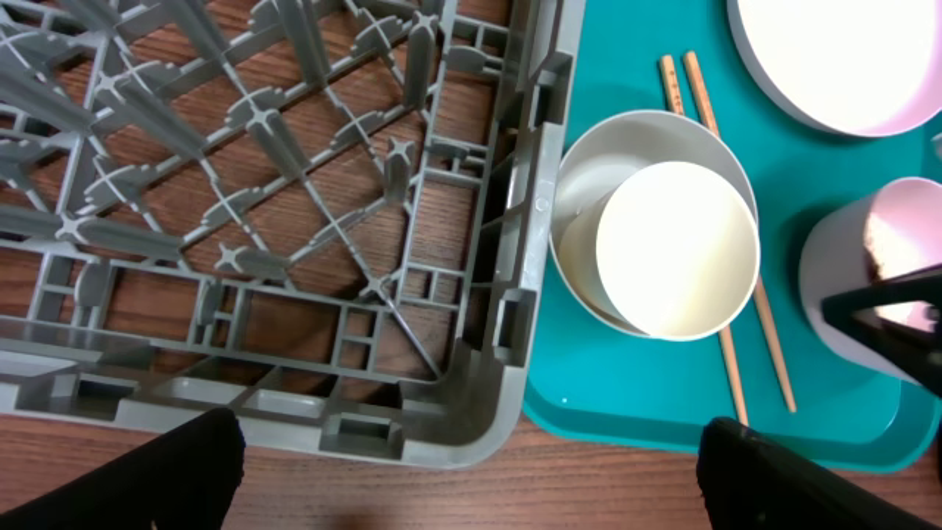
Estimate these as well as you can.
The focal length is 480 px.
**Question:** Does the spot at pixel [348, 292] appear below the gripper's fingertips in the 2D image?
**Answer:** no

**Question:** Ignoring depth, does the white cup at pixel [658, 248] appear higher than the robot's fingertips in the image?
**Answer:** yes

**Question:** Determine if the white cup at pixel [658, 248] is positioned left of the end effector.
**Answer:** no

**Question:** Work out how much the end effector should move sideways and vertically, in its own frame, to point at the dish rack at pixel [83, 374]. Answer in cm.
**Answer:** left 14.1 cm, down 3.9 cm

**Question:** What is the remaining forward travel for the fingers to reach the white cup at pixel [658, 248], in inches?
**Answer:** ~4.6 in

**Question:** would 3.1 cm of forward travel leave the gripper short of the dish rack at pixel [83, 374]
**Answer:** yes

